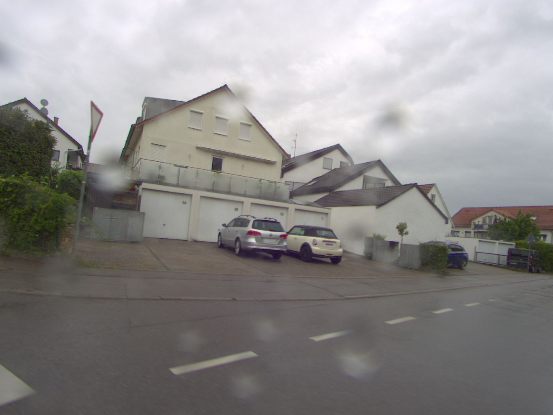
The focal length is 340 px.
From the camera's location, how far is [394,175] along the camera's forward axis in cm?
3279

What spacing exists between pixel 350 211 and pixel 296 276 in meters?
13.3

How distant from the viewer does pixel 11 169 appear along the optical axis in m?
10.5

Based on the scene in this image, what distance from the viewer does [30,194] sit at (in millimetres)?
6658

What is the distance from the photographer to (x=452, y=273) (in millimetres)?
17101

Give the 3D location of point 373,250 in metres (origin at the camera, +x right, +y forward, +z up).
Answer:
(5.41, 19.08, -2.34)

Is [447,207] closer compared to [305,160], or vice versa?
[305,160]

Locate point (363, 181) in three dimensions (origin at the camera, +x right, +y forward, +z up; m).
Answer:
(8.28, 32.55, 2.42)

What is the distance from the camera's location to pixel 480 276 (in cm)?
1786

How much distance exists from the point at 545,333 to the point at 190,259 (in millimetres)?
8566

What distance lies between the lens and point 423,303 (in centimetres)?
811

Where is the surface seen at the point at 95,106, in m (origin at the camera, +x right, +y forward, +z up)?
(-3.75, 7.07, 2.02)

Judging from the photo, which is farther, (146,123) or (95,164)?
(95,164)

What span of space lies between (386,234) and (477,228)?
160ft

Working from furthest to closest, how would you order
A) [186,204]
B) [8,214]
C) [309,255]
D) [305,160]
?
1. [305,160]
2. [186,204]
3. [309,255]
4. [8,214]

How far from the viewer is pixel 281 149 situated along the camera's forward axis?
25.4 m

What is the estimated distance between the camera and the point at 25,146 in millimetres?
10892

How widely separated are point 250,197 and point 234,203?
902 millimetres

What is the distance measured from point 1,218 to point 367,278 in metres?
9.62

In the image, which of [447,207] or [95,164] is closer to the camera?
[447,207]

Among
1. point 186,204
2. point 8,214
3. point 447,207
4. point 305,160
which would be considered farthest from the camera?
point 447,207

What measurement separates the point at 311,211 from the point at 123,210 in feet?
35.9

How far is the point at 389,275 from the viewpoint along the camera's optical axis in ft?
40.9
